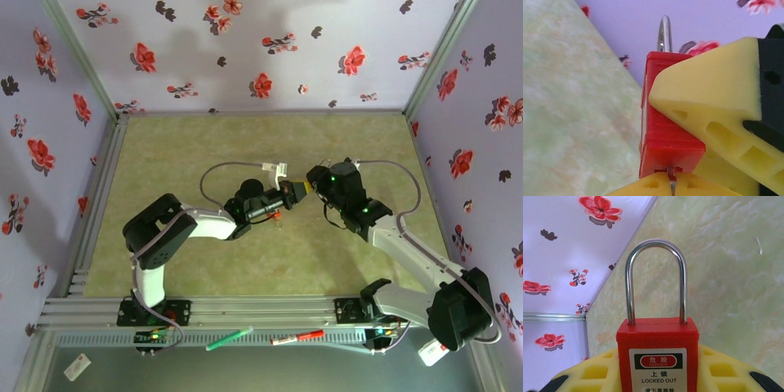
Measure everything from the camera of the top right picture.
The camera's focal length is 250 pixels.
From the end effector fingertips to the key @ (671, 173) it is 1 centimeter.
